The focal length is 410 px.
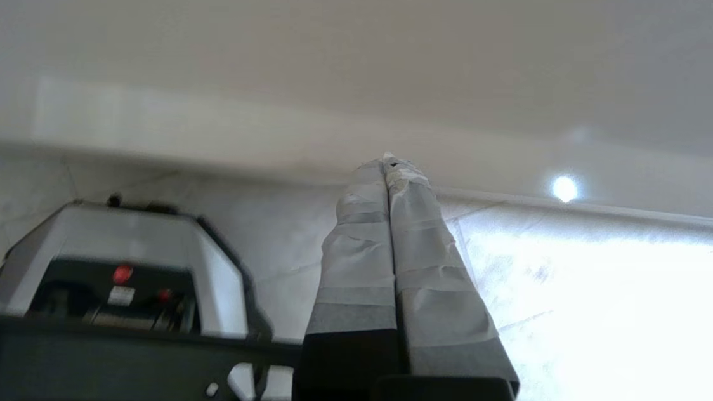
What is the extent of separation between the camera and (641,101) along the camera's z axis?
183mm

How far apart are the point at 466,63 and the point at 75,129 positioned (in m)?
0.16

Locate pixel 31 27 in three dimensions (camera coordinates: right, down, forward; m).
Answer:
(-0.126, -0.067, 0.153)

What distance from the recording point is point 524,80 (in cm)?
17.1

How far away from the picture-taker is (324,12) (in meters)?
0.16

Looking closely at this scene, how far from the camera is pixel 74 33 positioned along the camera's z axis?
6.12 inches

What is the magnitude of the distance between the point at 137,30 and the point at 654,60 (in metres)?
0.22

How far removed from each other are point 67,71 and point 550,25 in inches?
7.75

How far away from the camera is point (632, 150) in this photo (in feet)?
0.61

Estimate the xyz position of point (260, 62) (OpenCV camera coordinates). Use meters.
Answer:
(-0.038, -0.055, 0.161)

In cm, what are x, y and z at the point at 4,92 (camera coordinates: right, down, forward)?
(-13.7, -4.2, 15.5)

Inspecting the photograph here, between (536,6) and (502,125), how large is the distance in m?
0.05

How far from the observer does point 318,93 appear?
0.509 ft

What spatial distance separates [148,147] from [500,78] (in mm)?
147

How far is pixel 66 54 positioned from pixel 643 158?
25.1 cm

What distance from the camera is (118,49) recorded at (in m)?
0.16

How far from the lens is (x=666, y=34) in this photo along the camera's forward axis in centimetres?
18.0

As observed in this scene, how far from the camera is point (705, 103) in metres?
0.19
